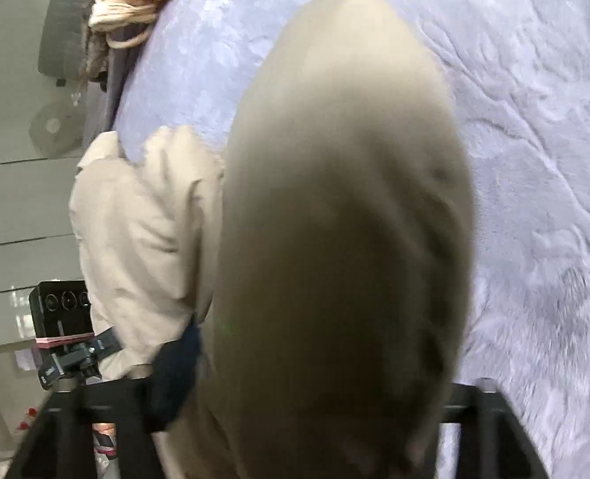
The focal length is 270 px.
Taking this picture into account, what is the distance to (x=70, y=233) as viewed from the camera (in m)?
1.493

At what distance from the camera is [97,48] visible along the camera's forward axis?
39.5 centimetres

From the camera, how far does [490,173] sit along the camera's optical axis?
0.316 ft

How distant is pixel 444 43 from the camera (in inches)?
3.40

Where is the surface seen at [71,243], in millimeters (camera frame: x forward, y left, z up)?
(1479, 1606, -13)

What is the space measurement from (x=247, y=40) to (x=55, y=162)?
2.302m

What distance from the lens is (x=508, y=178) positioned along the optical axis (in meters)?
0.091

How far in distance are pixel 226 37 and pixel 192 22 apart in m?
0.136

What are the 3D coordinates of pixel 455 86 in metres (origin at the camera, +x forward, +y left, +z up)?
(0.090, -0.071, 0.067)

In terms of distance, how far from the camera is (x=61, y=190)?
1.488 meters

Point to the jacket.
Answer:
[349, 212]

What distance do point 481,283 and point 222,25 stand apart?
320 millimetres

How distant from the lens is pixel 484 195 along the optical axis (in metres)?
0.102

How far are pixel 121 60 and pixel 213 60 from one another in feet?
1.652

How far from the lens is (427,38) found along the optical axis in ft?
0.301
